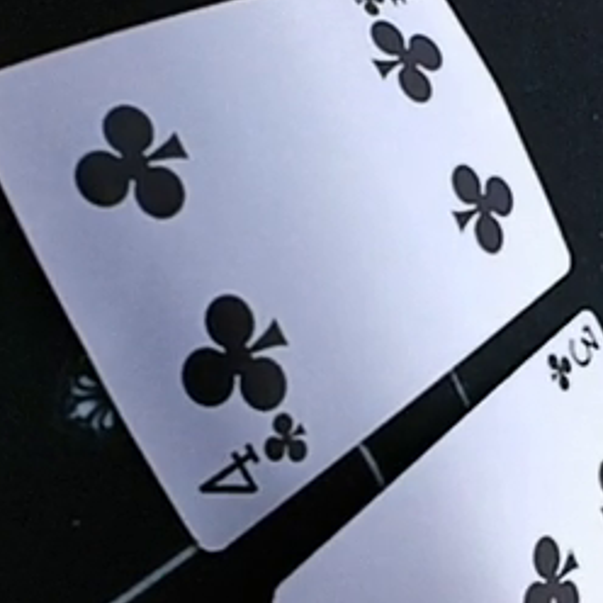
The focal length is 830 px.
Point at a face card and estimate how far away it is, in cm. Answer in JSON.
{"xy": [283, 207], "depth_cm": 10.8}
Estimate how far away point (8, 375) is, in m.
0.081
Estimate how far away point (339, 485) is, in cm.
10.5
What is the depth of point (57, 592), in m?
0.079
